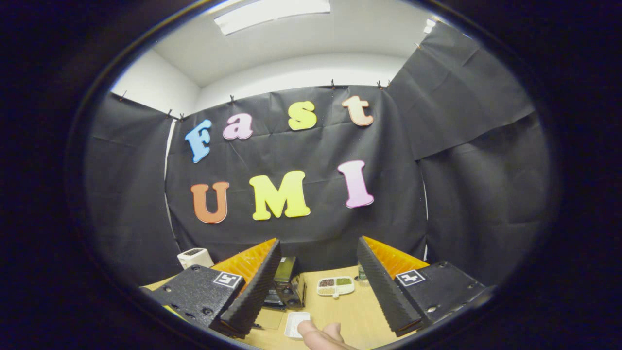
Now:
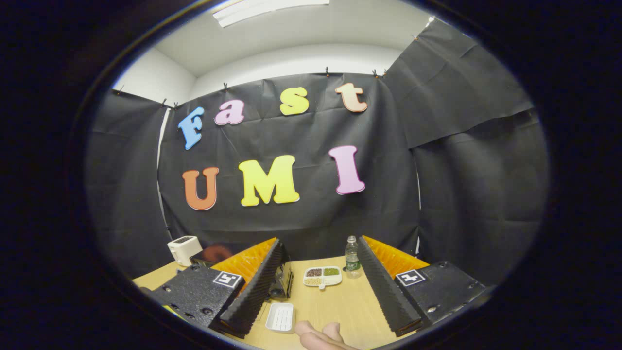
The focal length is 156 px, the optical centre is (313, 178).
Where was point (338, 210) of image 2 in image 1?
[349, 222]
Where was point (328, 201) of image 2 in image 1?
[338, 214]
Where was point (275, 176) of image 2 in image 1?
[285, 191]
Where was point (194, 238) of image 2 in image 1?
[204, 250]
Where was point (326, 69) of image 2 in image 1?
[332, 81]
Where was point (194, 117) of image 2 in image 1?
[201, 130]
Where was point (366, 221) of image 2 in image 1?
[376, 233]
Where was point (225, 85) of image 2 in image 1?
[232, 98]
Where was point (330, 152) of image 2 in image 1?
[339, 167]
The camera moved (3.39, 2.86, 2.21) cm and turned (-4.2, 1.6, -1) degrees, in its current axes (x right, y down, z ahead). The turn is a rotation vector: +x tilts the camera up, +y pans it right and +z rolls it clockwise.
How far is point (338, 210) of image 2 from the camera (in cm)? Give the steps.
In image 1: (349, 222)
Lens distortion: too large to triangulate
Estimated depth ≈ 88.3 cm
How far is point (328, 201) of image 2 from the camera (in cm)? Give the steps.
In image 1: (338, 214)
Lens distortion: too large to triangulate
Estimated depth ≈ 88.4 cm
